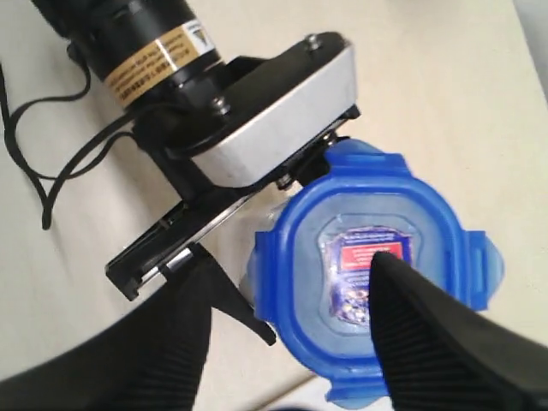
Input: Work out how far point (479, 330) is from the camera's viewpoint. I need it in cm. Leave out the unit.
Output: 7.5
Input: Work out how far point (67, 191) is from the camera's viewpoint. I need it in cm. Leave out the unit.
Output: 30.3
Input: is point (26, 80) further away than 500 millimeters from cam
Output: No
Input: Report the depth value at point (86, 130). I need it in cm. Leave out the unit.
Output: 31.2
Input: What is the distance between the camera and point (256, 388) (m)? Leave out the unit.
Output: 0.339
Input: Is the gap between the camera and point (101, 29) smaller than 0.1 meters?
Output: No
